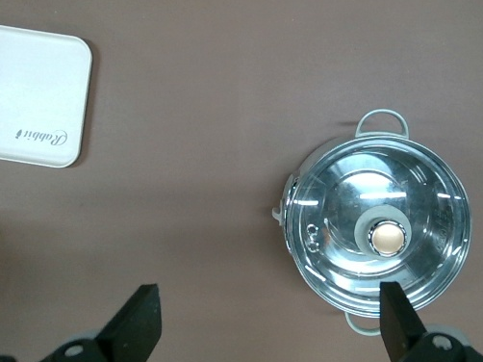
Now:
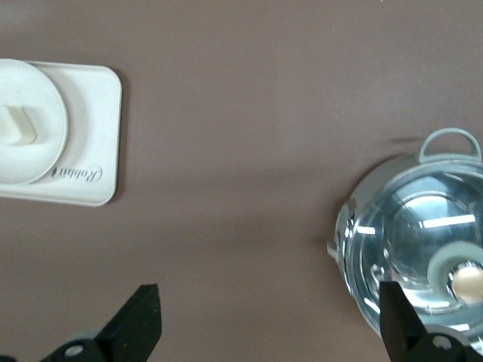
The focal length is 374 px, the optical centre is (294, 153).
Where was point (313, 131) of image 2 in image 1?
[268, 110]
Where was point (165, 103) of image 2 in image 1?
[132, 75]
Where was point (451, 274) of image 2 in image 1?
[372, 230]
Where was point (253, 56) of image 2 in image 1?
[218, 38]
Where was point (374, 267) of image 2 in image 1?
[310, 225]
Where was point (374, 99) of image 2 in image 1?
[325, 85]
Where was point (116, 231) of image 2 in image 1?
[77, 194]
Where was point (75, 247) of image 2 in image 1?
[34, 208]
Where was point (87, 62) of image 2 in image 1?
[59, 31]
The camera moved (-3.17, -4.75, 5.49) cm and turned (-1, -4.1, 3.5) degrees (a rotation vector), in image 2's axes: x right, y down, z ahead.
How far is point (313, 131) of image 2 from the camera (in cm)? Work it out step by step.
In image 1: (268, 110)
Lens distortion: small
Corrected for the turn = (268, 110) rotated by (1, 4.1, -3.5) degrees = (292, 104)
Parallax in y = 104 - 131 = -27 px
Pixels from centre = 104 - 153 = -49 px
Depth = (focal length * move down - pixels from centre * move ahead) / parallax = (374 * (-4.75) - (-49) * 5.49) / (-27) = (-1776.5 - (-269.01)) / (-27) = -1507.49 / (-27) = 55.8 cm
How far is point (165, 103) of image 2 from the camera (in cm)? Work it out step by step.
In image 1: (132, 75)
Lens distortion: small
Corrected for the turn = (132, 75) rotated by (1, 4.1, -3.5) degrees = (158, 79)
Parallax in y = 79 - 103 = -24 px
Pixels from centre = 79 - 153 = -74 px
Depth = (focal length * move down - pixels from centre * move ahead) / parallax = (374 * (-4.75) - (-74) * 5.49) / (-24) = (-1776.5 - (-406.26)) / (-24) = -1370.24 / (-24) = 57.1 cm
